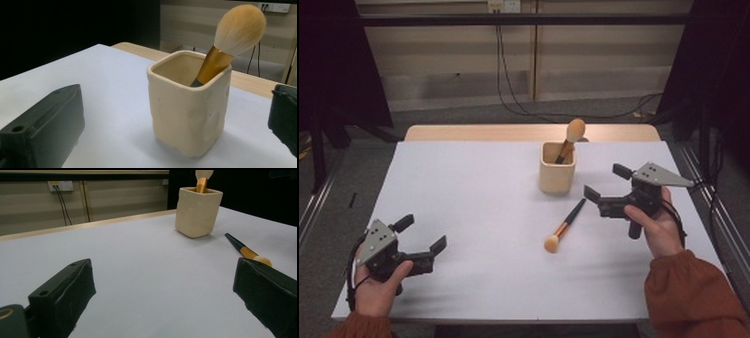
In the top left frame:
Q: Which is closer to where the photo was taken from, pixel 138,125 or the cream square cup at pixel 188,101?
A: Closer: the cream square cup at pixel 188,101
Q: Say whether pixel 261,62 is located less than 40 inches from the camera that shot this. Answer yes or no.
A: No
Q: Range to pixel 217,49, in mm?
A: I'd say 208 millimetres.
